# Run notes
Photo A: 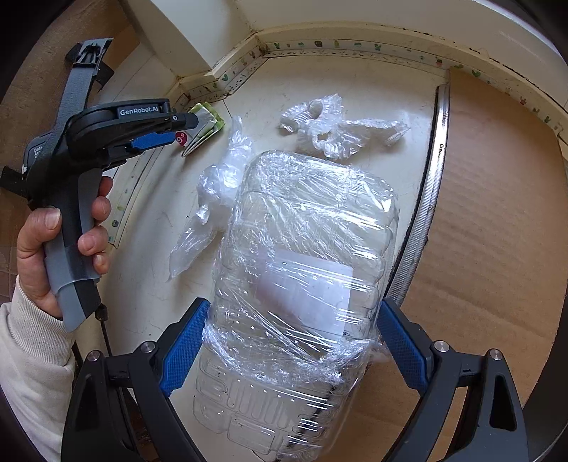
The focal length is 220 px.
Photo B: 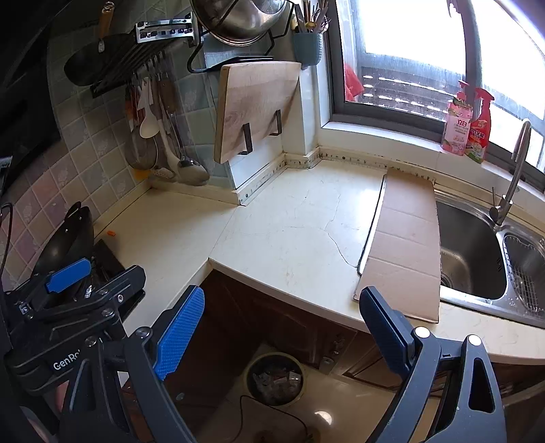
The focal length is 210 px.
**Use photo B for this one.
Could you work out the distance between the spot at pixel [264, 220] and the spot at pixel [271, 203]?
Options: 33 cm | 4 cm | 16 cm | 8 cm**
8 cm

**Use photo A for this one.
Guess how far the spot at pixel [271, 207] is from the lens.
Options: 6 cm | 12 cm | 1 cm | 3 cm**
12 cm

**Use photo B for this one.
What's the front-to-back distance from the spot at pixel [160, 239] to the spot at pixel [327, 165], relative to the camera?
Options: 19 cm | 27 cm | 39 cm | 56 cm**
19 cm

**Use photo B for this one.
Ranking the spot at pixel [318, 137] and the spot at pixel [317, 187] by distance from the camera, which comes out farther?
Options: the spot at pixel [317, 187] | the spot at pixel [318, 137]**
the spot at pixel [318, 137]

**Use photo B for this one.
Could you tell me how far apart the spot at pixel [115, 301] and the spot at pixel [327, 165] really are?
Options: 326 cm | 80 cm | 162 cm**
80 cm

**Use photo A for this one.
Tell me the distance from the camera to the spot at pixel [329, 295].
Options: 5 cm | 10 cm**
10 cm

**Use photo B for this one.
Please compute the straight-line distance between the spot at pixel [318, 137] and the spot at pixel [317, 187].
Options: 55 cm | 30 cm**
30 cm

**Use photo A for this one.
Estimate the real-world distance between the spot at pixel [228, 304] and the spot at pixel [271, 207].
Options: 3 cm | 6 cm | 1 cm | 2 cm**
6 cm

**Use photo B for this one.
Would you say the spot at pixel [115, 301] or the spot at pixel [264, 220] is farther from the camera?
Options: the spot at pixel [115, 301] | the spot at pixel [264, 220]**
the spot at pixel [264, 220]

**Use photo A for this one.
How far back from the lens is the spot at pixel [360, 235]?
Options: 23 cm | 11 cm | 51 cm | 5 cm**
11 cm

